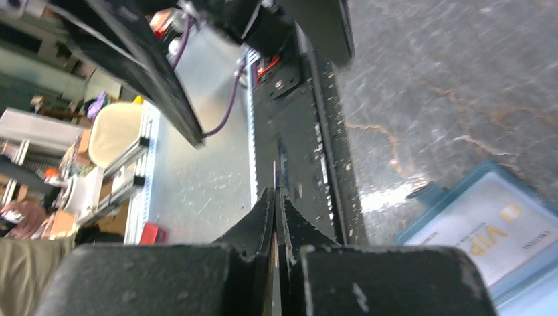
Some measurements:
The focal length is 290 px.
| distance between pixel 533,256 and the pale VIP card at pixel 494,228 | 0.026 meters |
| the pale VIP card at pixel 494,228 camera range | 0.209 meters |
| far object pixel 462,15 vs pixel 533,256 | Pixel 462,15 |
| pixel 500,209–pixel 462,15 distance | 0.189 meters |
